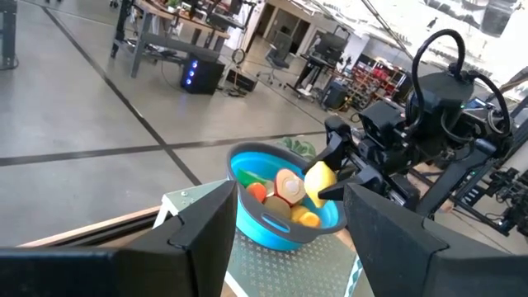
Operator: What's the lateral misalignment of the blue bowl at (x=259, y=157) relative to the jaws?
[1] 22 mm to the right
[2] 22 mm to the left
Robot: 2
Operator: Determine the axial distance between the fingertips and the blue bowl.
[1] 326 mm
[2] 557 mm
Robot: 1
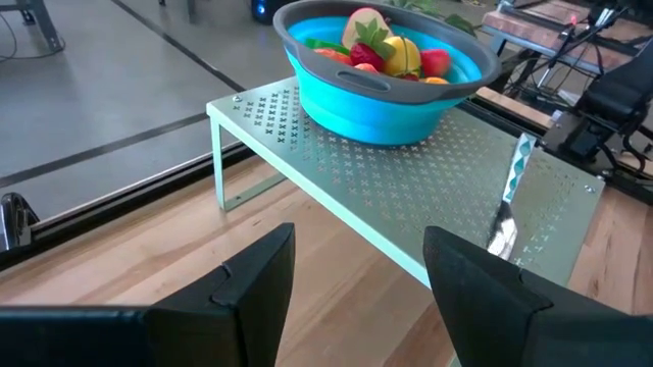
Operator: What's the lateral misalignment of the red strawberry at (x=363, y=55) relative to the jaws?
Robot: 20 mm to the right.
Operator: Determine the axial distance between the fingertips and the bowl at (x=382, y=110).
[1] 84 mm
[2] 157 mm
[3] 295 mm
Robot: 2
